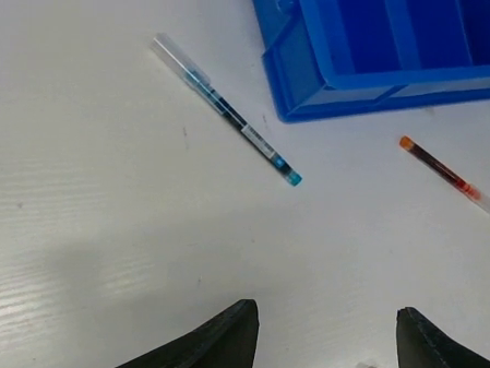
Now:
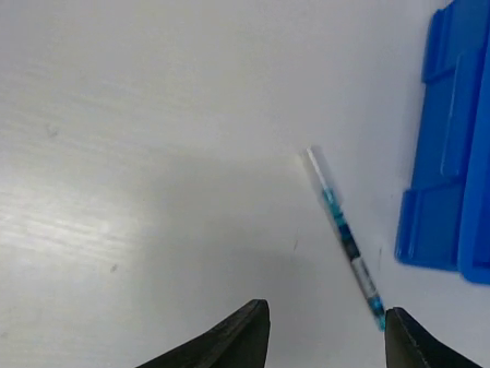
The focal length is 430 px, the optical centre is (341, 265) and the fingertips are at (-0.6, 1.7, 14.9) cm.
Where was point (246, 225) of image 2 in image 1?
[129, 127]
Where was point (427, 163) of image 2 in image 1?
[266, 9]
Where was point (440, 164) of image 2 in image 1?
[275, 2]
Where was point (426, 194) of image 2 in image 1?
[280, 48]
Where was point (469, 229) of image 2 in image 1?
[321, 44]
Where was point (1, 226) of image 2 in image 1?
out of view
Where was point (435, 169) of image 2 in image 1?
[273, 8]
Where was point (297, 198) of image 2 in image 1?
[167, 91]
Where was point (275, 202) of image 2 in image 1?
[147, 97]
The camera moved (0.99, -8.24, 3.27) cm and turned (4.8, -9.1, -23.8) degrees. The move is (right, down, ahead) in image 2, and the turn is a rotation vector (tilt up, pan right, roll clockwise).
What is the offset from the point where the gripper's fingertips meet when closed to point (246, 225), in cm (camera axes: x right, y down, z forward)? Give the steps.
Same point in image 1: (129, 127)
Lens distortion: small
With the camera's turn undone = (129, 127) rotated by (-4.8, 9.1, 23.8) degrees = (270, 117)
Shift in y = 117 - 225 = -108 px
Pixels from centre = 117 - 265 = -148 px
Depth = (focal length * move down - pixels from centre * move ahead) / shift = (430 * (-8.24) - (-148) * 3.27) / (-108) = (-3543.2 - (-483.96)) / (-108) = -3059.24 / (-108) = 28.3 cm
Right of the camera = (x - centre x) * depth / focal length = (246 - 341) * 28.3 / 430 = -6.3 cm
Down from the camera = (y - centre y) * depth / focal length = (225 - 265) * 28.3 / 430 = -2.6 cm
From the fingertips = (right, down, depth) - fingertips = (-6.3, -2.6, 28.3) - (-0.6, 1.7, 14.9) = (-5.7, -4.3, 13.4) cm
Between the fingers? no
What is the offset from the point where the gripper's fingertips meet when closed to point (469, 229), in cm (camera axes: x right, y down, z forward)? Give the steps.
Same point in image 1: (321, 44)
Lens distortion: small
With the camera's turn undone = (321, 44) rotated by (-4.8, 9.1, 23.8) degrees = (470, 107)
Shift in y = 107 - 229 = -122 px
Pixels from centre = 107 - 265 = -158 px
Depth = (focal length * move down - pixels from centre * move ahead) / shift = (430 * (-8.24) - (-158) * 3.27) / (-122) = (-3543.2 - (-516.66)) / (-122) = -3026.54 / (-122) = 24.8 cm
Right of the camera = (x - centre x) * depth / focal length = (469 - 341) * 24.8 / 430 = 7.4 cm
Down from the camera = (y - centre y) * depth / focal length = (229 - 265) * 24.8 / 430 = -2.1 cm
From the fingertips = (right, down, depth) - fingertips = (7.4, -2.1, 24.8) - (-0.6, 1.7, 14.9) = (8.0, -3.8, 9.9) cm
Between the fingers? no
